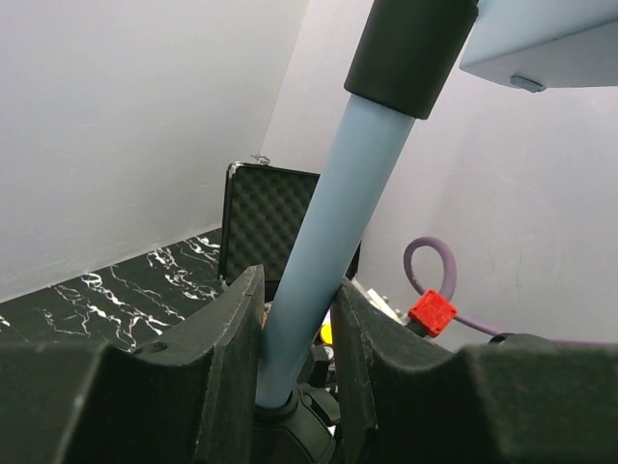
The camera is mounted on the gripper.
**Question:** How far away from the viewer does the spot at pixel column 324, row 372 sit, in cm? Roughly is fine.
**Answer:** 26 cm

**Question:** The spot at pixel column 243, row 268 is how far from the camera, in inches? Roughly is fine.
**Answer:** 25 in

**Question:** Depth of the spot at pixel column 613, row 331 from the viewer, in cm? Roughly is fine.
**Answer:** 62 cm

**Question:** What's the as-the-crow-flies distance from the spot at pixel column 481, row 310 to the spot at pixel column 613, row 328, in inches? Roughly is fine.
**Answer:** 8 in

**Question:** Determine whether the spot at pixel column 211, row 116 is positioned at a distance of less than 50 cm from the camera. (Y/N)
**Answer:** N

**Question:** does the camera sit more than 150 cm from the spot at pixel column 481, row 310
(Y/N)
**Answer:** N

